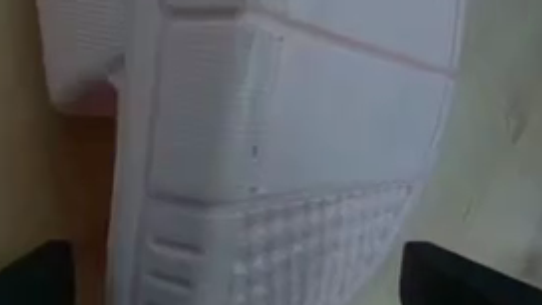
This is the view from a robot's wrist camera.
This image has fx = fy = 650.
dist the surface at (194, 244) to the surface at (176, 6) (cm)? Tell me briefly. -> The surface at (194, 244) and the surface at (176, 6) are 2.9 centimetres apart.
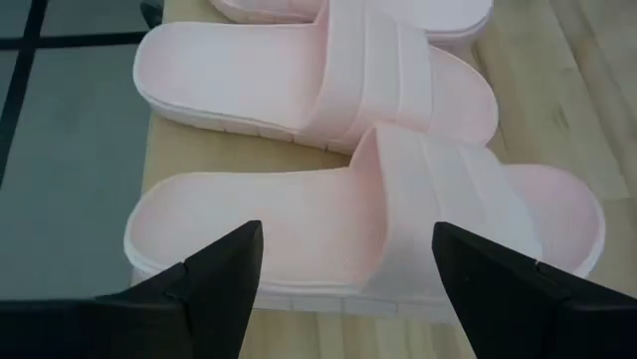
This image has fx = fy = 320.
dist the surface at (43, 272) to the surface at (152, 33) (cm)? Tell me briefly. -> The surface at (43, 272) and the surface at (152, 33) are 133.9 centimetres apart.
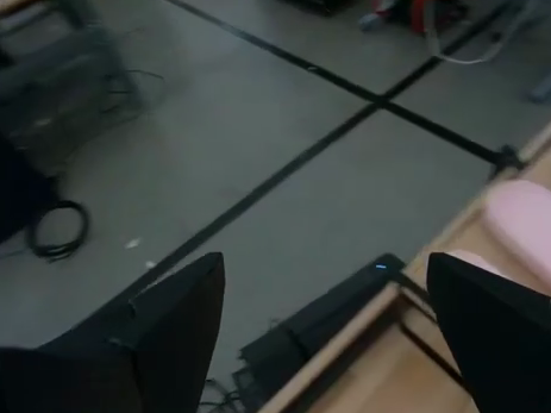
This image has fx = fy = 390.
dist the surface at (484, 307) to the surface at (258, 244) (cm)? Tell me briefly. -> The surface at (484, 307) and the surface at (258, 244) are 163.9 centimetres apart.
